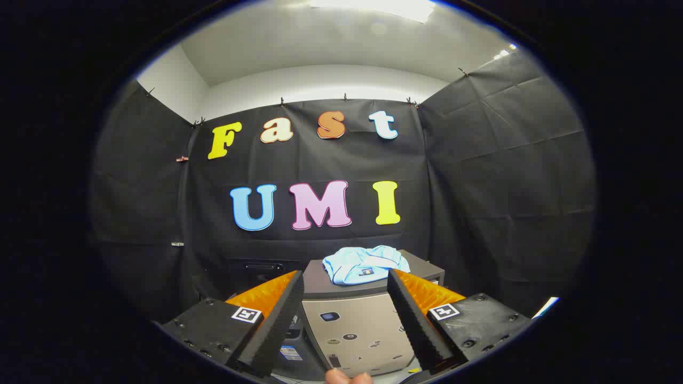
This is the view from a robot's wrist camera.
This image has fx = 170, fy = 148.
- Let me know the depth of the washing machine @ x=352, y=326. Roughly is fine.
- 334 mm
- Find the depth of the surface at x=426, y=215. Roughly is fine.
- 1074 mm
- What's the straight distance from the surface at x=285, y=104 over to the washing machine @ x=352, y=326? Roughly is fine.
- 1555 mm
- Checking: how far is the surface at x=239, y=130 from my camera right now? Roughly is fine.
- 1058 mm
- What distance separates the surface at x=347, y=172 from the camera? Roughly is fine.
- 1086 mm
